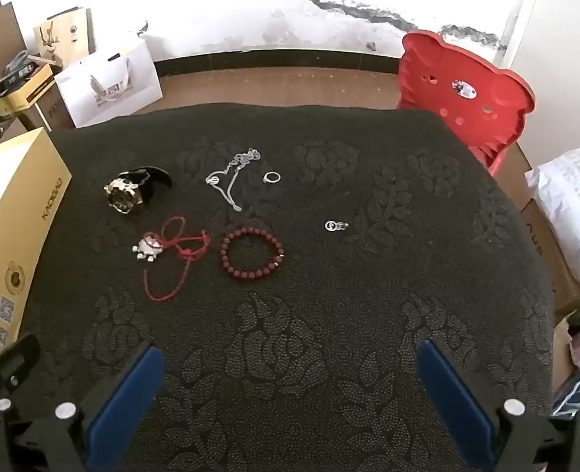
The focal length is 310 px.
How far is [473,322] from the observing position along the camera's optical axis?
282 mm

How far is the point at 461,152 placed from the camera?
0.44m

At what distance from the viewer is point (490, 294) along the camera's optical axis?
0.30m

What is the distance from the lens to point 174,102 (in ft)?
4.29

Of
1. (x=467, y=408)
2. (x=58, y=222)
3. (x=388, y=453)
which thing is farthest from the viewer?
(x=58, y=222)

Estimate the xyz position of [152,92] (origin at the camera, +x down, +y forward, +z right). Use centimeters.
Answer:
(-69.9, 126.6, -65.7)

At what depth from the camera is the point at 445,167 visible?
415 millimetres

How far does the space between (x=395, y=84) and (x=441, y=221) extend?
137.4 cm

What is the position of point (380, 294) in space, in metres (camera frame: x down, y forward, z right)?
(0.059, 0.303, 0.093)

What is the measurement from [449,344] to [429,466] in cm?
12.7

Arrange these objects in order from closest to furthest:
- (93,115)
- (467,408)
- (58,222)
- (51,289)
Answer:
(467,408)
(51,289)
(58,222)
(93,115)

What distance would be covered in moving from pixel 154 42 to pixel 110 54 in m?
0.36

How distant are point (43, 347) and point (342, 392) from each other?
0.34 m

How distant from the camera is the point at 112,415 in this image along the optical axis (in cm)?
6.5

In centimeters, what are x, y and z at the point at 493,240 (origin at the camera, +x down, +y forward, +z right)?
(0.1, 34.4, 26.9)

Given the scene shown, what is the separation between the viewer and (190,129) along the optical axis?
45.3 cm

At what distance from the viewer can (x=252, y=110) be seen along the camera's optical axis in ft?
1.57

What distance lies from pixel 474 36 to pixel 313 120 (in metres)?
1.54

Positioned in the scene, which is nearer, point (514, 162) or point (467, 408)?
point (467, 408)

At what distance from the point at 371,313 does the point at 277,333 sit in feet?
0.31

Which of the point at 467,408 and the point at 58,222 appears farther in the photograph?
the point at 58,222

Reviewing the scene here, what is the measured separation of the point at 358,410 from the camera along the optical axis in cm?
23.8

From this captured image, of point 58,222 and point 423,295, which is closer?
point 423,295
